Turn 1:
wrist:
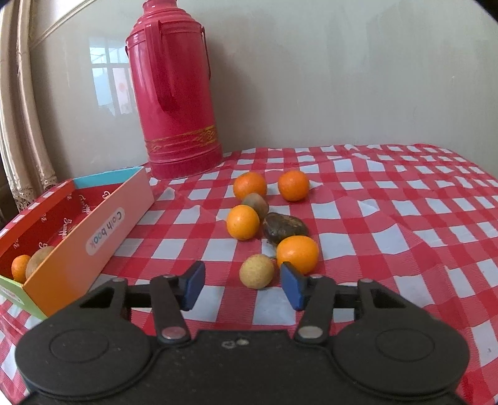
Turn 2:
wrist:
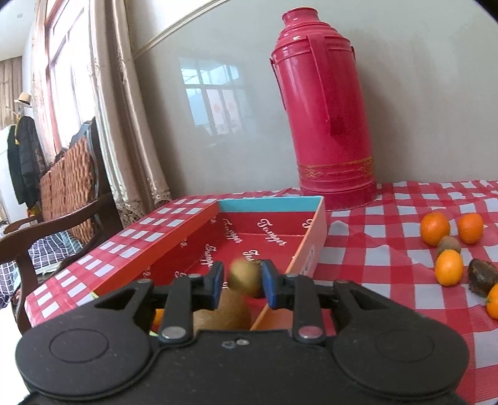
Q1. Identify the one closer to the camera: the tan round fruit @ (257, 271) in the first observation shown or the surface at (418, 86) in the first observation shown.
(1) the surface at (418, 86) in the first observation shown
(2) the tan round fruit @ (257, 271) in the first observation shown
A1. 2

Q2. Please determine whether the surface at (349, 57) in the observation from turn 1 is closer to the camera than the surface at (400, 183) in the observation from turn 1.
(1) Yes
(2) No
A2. 2

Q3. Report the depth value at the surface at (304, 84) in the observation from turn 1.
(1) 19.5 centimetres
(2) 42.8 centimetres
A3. 2

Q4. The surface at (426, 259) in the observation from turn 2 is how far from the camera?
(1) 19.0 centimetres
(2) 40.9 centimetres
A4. 1

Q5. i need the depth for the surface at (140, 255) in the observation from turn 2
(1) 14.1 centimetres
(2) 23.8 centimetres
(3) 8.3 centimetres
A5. 2

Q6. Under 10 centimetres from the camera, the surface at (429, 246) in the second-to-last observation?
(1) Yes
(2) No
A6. 2

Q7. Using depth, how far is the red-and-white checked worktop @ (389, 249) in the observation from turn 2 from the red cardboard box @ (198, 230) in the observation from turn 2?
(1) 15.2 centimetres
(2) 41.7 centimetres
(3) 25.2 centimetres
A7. 3

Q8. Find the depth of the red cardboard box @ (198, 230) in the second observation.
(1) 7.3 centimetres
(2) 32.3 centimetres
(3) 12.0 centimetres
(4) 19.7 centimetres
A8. 2

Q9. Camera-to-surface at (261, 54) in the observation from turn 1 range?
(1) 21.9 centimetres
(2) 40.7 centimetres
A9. 2

